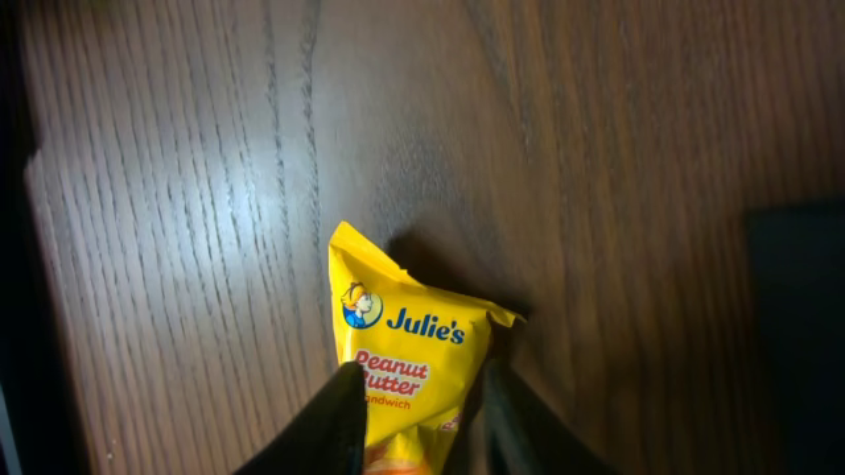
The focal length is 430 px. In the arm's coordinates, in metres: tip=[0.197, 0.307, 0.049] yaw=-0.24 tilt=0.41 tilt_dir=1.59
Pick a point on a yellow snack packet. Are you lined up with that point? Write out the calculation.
Yellow snack packet: pixel (412, 329)
Where the gripper would land: (428, 357)
Gap right in the image ~ -0.005 m
Gap up in the image ~ 0.007 m
Image right, in the arm's axes = (cos(yaw), sin(yaw)) = (cos(-0.24), sin(-0.24)) = (0.971, -0.238)
Image up, in the arm's axes = (-sin(yaw), cos(yaw)) = (0.238, 0.971)
Move = gap right * image right + gap up * image up = -0.005 * (0.971, -0.238) + 0.007 * (0.238, 0.971) = (-0.003, 0.008) m
New position = tip + move = (0.197, 0.307) + (-0.003, 0.008) = (0.194, 0.315) m
Length of the move = sqrt((-0.003)**2 + 0.008**2) = 0.009 m
Lined up (within 0.02 m)? 0.009 < 0.02, so yes
